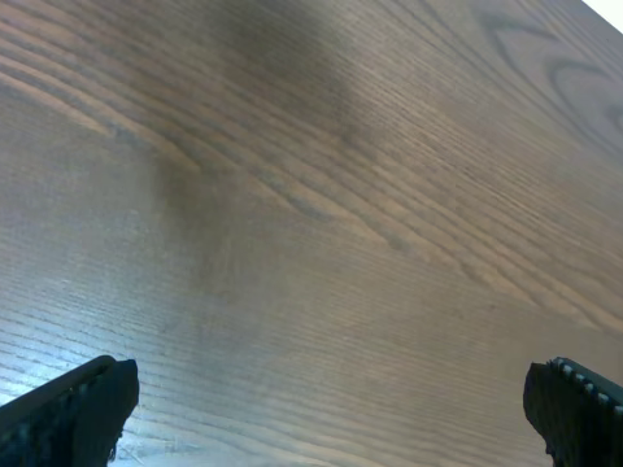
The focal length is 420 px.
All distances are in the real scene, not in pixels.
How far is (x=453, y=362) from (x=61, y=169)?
34.4 centimetres

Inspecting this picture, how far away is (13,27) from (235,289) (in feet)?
0.72

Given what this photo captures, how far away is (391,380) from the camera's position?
1.156 feet

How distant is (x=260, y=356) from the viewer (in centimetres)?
31.5

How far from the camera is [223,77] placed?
0.32 metres

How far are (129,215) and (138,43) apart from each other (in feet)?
0.39

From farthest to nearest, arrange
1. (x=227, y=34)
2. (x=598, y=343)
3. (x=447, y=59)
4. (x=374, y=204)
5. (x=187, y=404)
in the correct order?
1. (x=598, y=343)
2. (x=447, y=59)
3. (x=374, y=204)
4. (x=227, y=34)
5. (x=187, y=404)

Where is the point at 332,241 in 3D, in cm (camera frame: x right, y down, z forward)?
(1.8, 0.7, 34.0)

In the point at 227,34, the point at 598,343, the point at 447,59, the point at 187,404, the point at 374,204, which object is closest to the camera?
the point at 187,404

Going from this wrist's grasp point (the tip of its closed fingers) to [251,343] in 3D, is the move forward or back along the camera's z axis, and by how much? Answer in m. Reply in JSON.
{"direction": "forward", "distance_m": 0.218}

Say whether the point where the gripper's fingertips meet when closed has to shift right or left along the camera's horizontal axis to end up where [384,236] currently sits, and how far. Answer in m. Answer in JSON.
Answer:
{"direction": "right", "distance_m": 0.059}

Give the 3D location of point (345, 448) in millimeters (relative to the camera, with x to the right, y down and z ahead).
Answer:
(28, 172, 335)

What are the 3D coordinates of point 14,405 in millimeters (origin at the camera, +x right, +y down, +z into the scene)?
(-50, 29, 73)

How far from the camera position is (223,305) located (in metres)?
0.31

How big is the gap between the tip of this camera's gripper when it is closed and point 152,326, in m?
0.23

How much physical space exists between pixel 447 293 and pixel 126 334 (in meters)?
0.26

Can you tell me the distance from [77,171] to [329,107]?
0.621 ft

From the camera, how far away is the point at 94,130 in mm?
285

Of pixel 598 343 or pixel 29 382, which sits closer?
pixel 29 382

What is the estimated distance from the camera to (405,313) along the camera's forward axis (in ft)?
1.18

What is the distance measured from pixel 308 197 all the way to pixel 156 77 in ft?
0.45

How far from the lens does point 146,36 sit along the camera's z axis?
29.9 centimetres

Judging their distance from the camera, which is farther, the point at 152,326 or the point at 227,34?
the point at 227,34

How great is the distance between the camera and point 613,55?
477 millimetres

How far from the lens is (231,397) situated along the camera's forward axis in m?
0.31

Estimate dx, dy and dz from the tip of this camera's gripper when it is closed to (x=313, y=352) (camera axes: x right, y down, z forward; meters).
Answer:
(-0.002, 0.059, 0.234)

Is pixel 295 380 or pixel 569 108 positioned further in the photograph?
pixel 569 108
